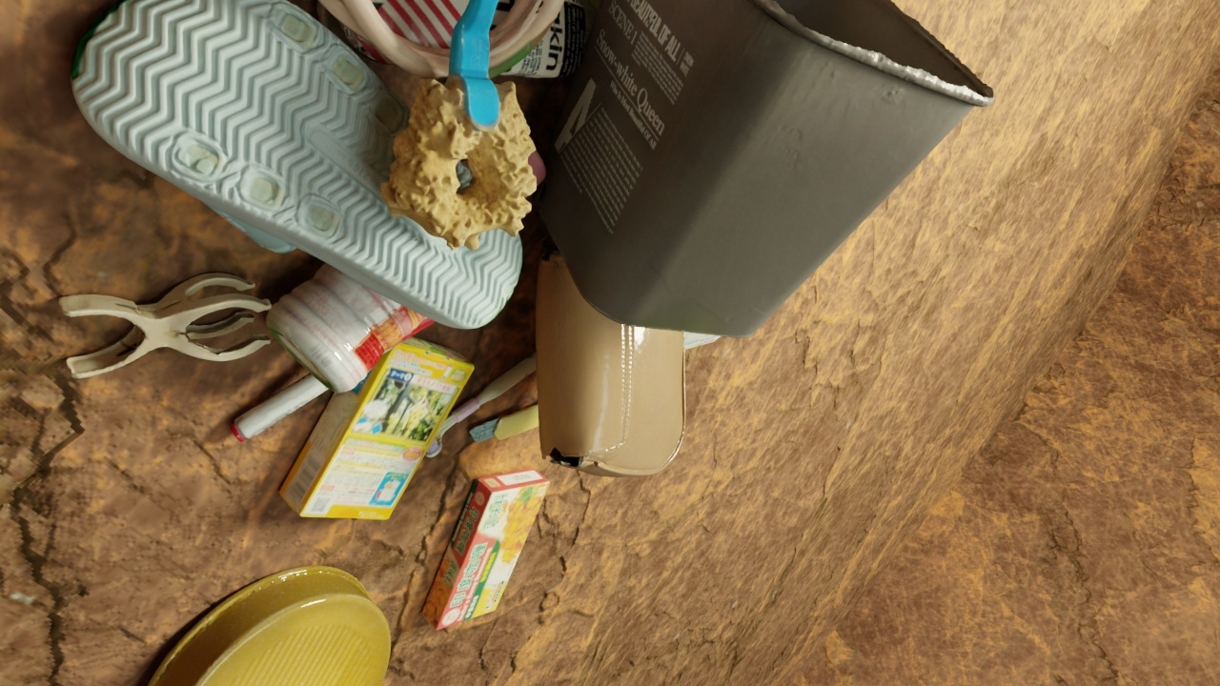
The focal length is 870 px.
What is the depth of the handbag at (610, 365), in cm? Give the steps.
Opposite edges: (561, 256), (561, 465)
Actual span: about 16.6 cm
Span in pixels = 465 - 256 = 209 px
Depth = focal length * actual span / span in pixels = 870 * 16.6 / 209 = 69.1 cm
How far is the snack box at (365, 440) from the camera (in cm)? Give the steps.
Opposite edges: (426, 341), (325, 517)
Actual span: about 14.6 cm
Span in pixels = sqrt((426 - 325)^2 + (517 - 341)^2) = 203 px
Depth = focal length * actual span / span in pixels = 870 * 14.6 / 203 = 62.6 cm
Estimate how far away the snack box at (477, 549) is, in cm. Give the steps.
Opposite edges: (513, 472), (452, 624)
Actual span: about 15.3 cm
Span in pixels = sqrt((513 - 452)^2 + (624 - 472)^2) = 164 px
Depth = focal length * actual span / span in pixels = 870 * 15.3 / 164 = 81.2 cm
